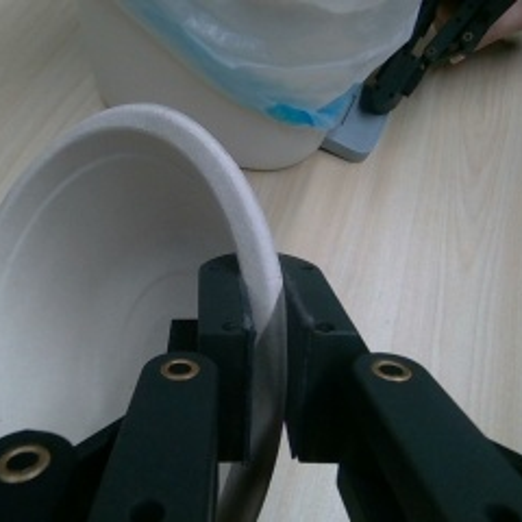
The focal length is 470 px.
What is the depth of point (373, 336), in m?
0.268
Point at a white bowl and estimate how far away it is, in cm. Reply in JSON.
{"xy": [140, 75], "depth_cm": 28.4}
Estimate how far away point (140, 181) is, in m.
0.178
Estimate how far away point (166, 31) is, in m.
0.234
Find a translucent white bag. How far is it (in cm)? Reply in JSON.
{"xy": [288, 53], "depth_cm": 22.6}
